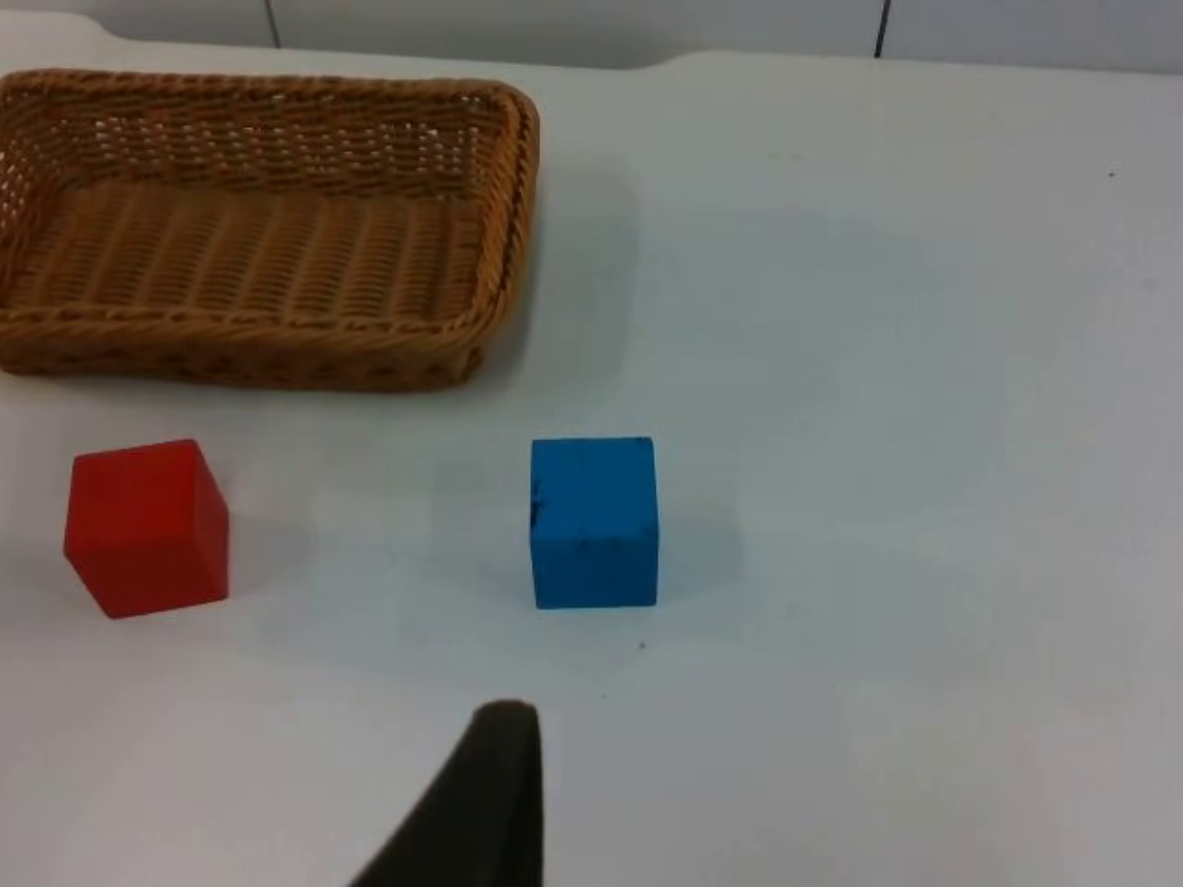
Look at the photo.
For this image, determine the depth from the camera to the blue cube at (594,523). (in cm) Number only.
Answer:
42.2
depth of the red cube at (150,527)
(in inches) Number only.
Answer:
16.6
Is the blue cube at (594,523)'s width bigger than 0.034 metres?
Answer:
yes
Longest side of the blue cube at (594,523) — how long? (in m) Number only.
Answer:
0.068
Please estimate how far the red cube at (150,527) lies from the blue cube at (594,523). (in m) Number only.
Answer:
0.165
